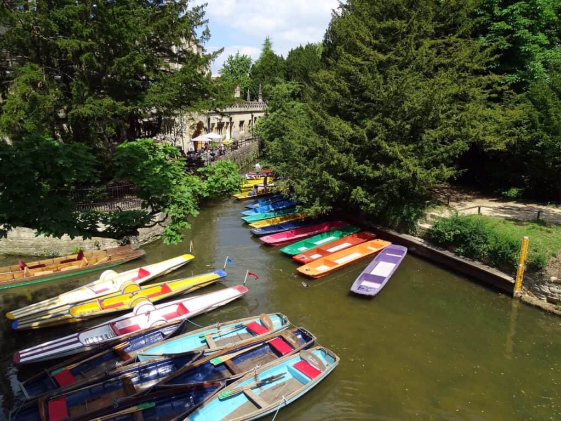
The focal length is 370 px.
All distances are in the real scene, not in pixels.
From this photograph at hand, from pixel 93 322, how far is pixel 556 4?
26497 mm

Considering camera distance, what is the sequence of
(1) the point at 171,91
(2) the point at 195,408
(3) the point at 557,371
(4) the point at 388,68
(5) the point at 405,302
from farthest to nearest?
(1) the point at 171,91, (4) the point at 388,68, (5) the point at 405,302, (3) the point at 557,371, (2) the point at 195,408

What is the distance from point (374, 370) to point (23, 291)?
1388cm

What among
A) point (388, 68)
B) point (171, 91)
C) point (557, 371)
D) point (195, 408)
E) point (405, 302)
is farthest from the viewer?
point (171, 91)

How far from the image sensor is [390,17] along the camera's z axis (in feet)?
66.4

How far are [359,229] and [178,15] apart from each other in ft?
57.5

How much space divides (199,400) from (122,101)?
57.3ft

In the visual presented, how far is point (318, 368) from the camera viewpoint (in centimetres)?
989

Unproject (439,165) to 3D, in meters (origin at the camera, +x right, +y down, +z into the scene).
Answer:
(8.24, -2.35, 19.14)

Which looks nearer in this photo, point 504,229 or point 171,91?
point 504,229

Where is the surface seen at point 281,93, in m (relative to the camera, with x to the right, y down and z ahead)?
(0.07, -10.15, 31.98)

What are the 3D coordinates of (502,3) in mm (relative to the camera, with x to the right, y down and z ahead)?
(12513, -11709, 20812)

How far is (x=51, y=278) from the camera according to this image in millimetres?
15344

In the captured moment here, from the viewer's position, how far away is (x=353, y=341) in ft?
38.5

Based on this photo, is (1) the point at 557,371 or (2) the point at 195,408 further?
(1) the point at 557,371

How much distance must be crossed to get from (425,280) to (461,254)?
6.85ft

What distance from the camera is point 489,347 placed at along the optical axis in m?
11.6

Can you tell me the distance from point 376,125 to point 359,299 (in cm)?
843

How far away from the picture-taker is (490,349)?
1149 centimetres

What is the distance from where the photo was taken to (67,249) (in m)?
17.8

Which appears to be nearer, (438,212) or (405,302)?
(405,302)

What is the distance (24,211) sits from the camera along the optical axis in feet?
15.7

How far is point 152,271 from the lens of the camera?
51.0 feet
